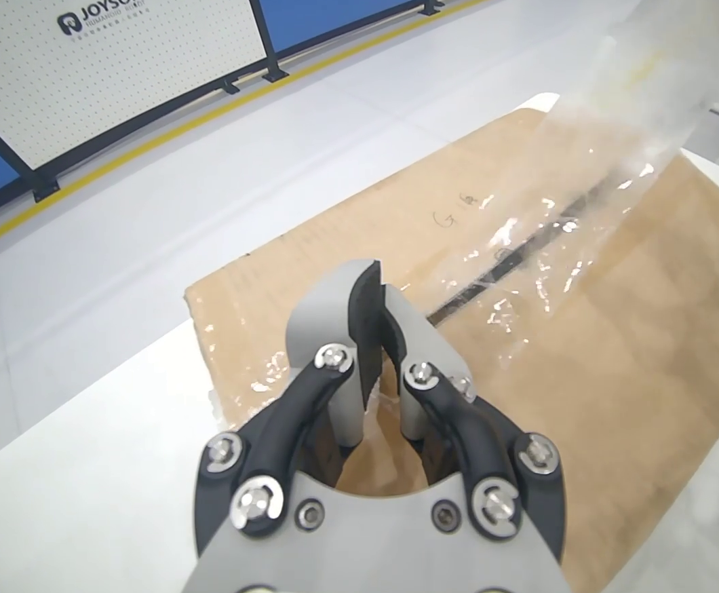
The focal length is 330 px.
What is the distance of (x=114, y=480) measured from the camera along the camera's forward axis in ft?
1.01

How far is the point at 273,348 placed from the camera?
16.6 centimetres

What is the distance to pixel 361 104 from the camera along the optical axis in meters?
1.76

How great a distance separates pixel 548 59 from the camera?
1825mm

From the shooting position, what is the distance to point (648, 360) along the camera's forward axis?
5.60 inches

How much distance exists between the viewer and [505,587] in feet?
0.16

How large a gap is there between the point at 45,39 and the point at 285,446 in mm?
2221

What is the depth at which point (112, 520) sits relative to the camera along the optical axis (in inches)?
11.46

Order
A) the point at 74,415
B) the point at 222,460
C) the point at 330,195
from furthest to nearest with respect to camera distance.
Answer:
the point at 330,195 > the point at 74,415 > the point at 222,460

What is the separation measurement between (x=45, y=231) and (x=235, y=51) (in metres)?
1.40

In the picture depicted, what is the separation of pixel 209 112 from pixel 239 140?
0.41 m

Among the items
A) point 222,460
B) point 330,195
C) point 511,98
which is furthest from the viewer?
point 511,98

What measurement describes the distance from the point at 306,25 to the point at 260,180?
51.22 inches

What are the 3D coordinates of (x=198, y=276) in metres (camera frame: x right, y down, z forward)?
(-0.602, -0.076, 1.231)

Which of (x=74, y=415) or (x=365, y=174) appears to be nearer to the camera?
(x=74, y=415)

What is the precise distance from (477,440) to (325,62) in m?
2.61

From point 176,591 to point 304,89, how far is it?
2257 millimetres

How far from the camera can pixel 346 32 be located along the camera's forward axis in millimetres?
2171

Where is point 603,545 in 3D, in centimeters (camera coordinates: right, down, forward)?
(9.1, 9.5, 11.1)

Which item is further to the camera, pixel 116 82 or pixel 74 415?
pixel 116 82

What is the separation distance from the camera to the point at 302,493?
2.53 inches

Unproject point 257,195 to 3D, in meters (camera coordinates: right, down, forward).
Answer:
(-0.454, -0.451, 1.450)

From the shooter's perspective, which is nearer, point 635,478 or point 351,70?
point 635,478
